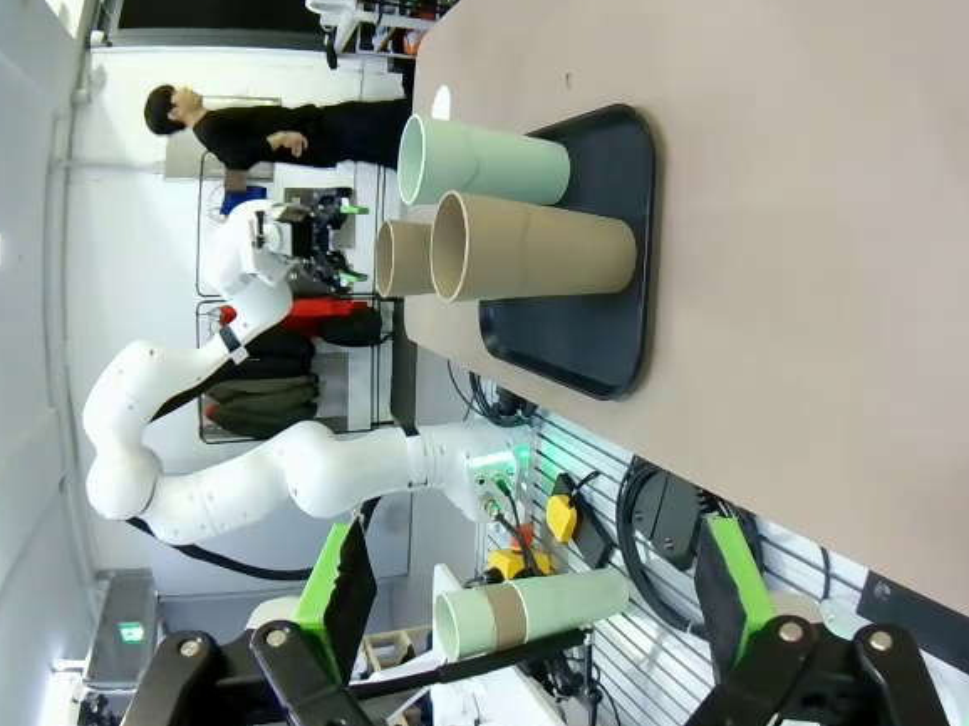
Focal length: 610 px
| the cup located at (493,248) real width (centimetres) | 7 |
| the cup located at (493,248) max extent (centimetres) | 17 |
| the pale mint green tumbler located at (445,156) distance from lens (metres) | 0.52 |
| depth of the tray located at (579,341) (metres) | 0.59 |
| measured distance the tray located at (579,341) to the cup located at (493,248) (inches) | 7 |
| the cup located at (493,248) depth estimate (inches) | 17 |
